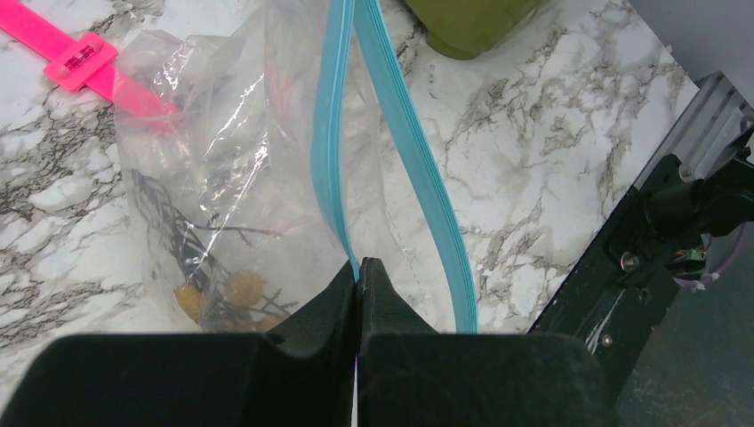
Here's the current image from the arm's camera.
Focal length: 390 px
the pink clip near 71,68 maximum length: 49 mm
measured distance the pink clip near 71,68 to the bag near 252,173: 159 mm
width (the pink clip near 71,68): 26 mm
